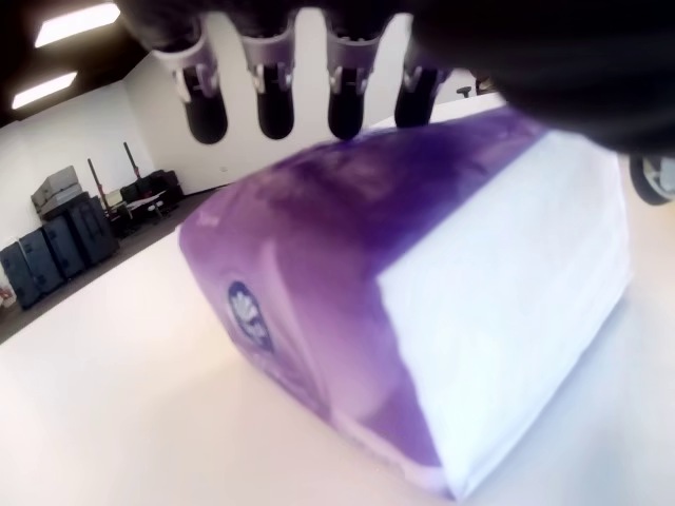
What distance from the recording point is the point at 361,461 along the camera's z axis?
0.12 m

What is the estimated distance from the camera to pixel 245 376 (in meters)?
0.19

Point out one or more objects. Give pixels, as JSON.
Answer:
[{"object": "pack", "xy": [360, 306]}]

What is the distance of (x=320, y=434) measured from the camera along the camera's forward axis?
0.447ft
